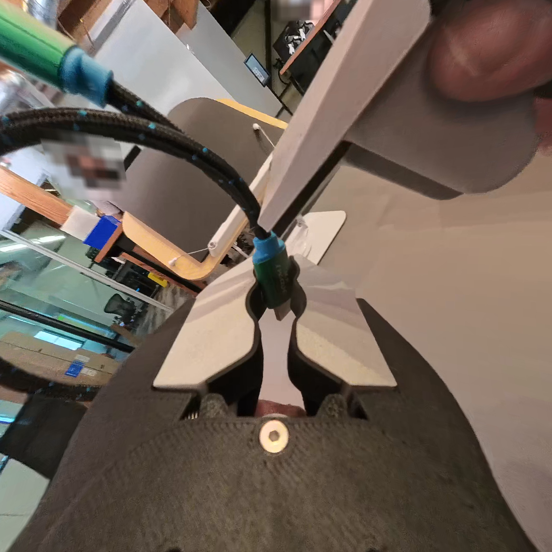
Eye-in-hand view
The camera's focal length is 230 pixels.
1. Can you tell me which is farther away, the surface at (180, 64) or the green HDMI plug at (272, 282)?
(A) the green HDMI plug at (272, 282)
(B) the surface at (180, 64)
(B)
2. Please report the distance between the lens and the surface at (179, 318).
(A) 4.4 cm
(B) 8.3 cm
(B)
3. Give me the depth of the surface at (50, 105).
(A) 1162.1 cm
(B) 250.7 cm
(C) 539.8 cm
(B)
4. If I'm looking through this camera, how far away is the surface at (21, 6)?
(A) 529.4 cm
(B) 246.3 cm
(B)
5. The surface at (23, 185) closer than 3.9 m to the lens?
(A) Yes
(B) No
(A)
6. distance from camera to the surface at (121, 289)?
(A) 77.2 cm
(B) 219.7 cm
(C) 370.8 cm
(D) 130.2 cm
(C)
